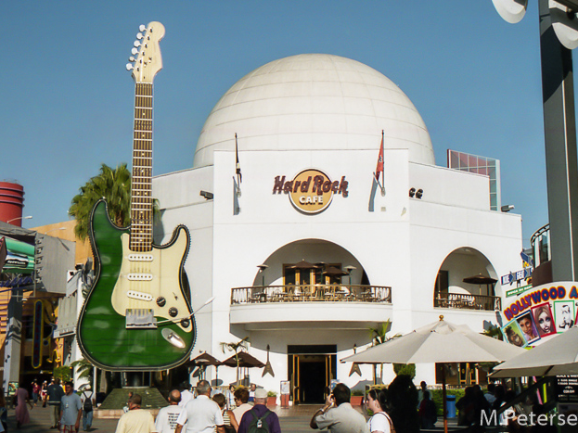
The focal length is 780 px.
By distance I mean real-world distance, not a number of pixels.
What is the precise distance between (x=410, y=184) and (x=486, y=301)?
687 cm

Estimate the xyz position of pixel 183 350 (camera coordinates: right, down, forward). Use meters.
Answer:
(-3.31, 4.21, 24.45)

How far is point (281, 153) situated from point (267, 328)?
7.83m

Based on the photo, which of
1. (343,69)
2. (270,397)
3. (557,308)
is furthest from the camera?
(343,69)

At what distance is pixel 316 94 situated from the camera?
39.9 m

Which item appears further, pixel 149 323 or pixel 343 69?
pixel 343 69

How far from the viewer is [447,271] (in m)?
38.8

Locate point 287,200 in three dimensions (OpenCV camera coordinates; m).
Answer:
(-0.08, -0.71, 35.03)

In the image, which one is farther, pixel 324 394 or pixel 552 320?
pixel 324 394

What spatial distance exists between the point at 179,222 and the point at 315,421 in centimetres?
2838

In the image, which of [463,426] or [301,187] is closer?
[463,426]

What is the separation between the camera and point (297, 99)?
39.7 m

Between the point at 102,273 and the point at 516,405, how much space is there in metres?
13.9

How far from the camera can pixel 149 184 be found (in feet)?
81.2

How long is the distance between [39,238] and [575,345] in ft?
135

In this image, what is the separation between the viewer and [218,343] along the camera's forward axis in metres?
34.0

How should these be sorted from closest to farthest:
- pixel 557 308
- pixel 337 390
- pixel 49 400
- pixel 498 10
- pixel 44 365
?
1. pixel 337 390
2. pixel 498 10
3. pixel 557 308
4. pixel 49 400
5. pixel 44 365

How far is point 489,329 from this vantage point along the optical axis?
119ft

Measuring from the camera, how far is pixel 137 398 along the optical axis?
34.2ft

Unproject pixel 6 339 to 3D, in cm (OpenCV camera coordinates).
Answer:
(-1709, 745, 4701)

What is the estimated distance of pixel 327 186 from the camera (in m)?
34.9

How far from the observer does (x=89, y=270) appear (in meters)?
40.0

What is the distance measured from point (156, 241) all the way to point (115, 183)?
141 inches
